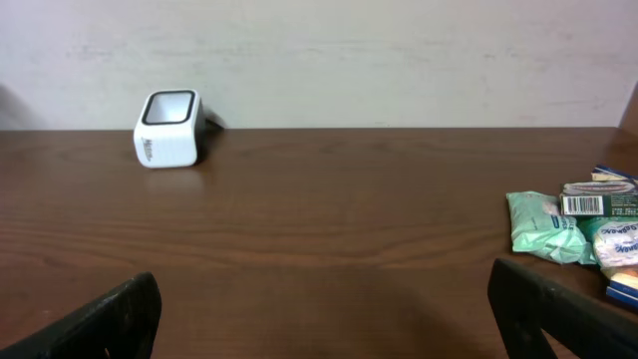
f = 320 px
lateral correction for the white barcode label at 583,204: right
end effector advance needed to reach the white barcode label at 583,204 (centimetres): 22
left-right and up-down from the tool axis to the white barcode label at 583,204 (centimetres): 27 to the right and 9 down
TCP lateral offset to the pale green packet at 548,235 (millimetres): 227 to the right
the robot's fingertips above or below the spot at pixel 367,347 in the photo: above
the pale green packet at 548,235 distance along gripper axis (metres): 0.19
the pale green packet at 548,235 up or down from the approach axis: down
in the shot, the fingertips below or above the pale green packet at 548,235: below
